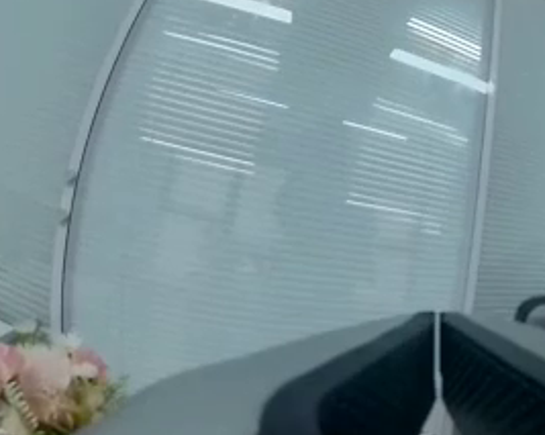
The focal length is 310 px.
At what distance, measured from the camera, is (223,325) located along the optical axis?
84.1 centimetres

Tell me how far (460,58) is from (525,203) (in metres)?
0.56

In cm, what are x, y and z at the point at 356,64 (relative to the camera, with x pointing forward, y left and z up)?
(80.0, -21.0, 43.8)

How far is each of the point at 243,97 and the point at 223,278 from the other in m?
0.46

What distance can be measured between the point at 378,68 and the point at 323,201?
0.42m

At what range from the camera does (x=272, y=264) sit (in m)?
0.83

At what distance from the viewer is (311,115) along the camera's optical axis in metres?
0.81

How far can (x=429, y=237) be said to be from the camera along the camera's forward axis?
80.6cm

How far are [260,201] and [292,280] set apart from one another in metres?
0.22

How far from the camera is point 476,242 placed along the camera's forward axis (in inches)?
30.74

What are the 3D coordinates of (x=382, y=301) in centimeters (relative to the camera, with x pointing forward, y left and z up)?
(82.1, -28.5, -24.1)

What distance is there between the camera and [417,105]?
0.79 meters

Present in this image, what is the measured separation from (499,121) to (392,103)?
385mm

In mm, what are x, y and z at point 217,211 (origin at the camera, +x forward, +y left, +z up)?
(830, 137, 14)

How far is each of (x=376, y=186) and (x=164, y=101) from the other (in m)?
0.60

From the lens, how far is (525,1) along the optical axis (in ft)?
2.43

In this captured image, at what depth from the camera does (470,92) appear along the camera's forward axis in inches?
30.66

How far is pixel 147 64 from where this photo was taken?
81.8 cm
